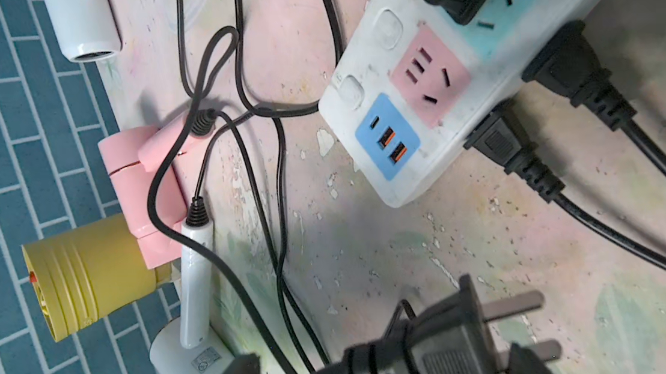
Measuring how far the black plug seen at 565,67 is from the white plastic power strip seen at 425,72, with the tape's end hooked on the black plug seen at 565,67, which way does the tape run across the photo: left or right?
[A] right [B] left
[B]

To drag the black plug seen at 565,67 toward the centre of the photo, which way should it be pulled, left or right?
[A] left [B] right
[A]

